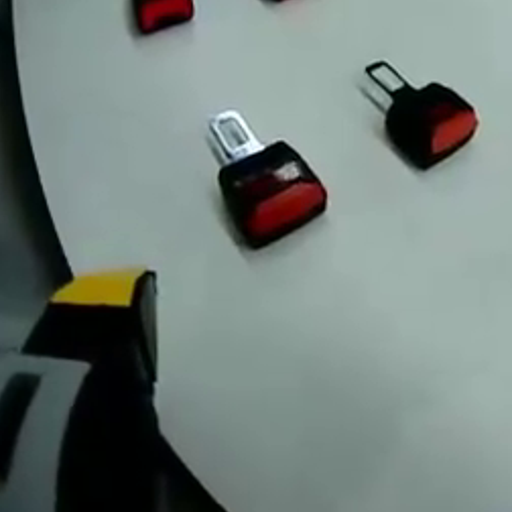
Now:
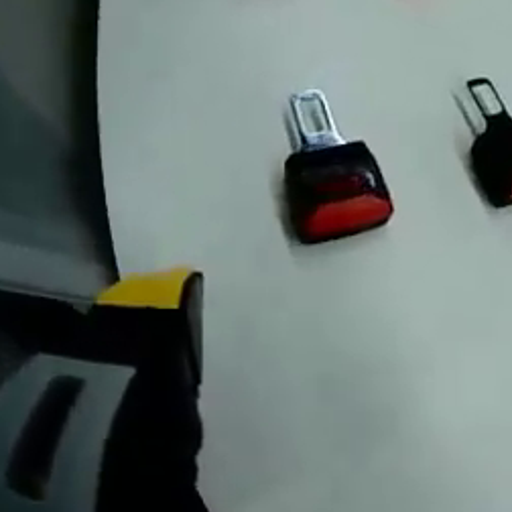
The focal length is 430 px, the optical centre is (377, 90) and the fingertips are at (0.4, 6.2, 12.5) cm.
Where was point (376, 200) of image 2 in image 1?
[307, 186]
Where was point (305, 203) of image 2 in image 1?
[244, 208]
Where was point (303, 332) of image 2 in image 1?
[276, 326]
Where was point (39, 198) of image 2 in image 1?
[6, 275]
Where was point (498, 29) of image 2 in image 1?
[388, 17]
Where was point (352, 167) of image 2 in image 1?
[279, 166]
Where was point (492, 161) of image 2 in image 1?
[406, 129]
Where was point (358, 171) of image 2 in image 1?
[285, 168]
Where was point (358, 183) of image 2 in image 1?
[287, 178]
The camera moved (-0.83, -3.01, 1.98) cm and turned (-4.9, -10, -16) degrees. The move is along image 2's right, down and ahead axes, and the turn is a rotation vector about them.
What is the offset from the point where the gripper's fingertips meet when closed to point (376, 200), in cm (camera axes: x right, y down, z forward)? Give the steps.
Match in image 1: (307, 186)
Lens distortion: small
Without the rotation = (307, 186) rotated by (4.9, 10, 16) degrees = (364, 135)
Parallax in y = 135 - 200 = -65 px
Pixels from centre = 135 - 90 = 45 px
Depth = (focal length * move down - pixels from centre * move ahead) / parallax = (430 * (-3.01) - 45 * 1.98) / (-65) = (-1294.3 - 89.1) / (-65) = -1383.4 / (-65) = 21.3 cm
Right of the camera = (x - centre x) * depth / focal length = (376 - 377) * 21.3 / 430 = 0.0 cm
Down from the camera = (y - centre y) * depth / focal length = (200 - 90) * 21.3 / 430 = 5.4 cm
From the fingertips = (right, down, depth) - fingertips = (0.0, 5.4, 21.3) - (0.4, 6.2, 12.5) = (-0.4, -0.8, 8.8) cm
Would the fingertips close on that exact spot? no
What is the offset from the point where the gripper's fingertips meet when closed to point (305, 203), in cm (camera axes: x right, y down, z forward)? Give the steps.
Match in image 1: (244, 208)
Lens distortion: significant, but it mostly cancels in the depth
Without the rotation = (244, 208) rotated by (4.9, 10, 16) degrees = (303, 137)
Parallax in y = 137 - 203 = -66 px
Pixels from centre = 137 - 90 = 47 px
Depth = (focal length * move down - pixels from centre * move ahead) / parallax = (430 * (-3.01) - 47 * 1.98) / (-66) = (-1294.3 - 93.06) / (-66) = -1387.36 / (-66) = 21.0 cm
Right of the camera ≈ -3.6 cm
Down from the camera ≈ 5.7 cm
From the fingertips = (right, down, depth) - fingertips = (-3.6, 5.7, 21.0) - (0.4, 6.2, 12.5) = (-4.0, -0.5, 8.5) cm
Would the fingertips close on that exact spot? no
